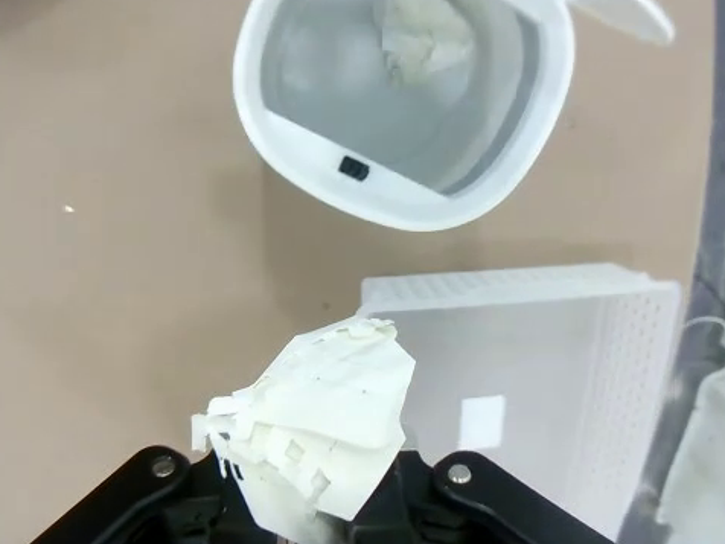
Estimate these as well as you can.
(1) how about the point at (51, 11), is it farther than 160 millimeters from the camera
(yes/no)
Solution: yes
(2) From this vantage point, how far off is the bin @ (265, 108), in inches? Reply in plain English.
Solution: Measured from the camera, the bin @ (265, 108) is 8.4 inches away.
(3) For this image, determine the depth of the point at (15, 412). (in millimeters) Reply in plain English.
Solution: The point at (15, 412) lies at roughly 387 millimeters from the camera.
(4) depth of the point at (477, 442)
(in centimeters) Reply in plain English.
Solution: Measured from the camera, the point at (477, 442) is 43.0 centimeters away.
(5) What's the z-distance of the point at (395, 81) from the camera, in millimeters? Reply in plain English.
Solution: Measured from the camera, the point at (395, 81) is 329 millimeters away.
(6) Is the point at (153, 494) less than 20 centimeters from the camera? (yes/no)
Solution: yes
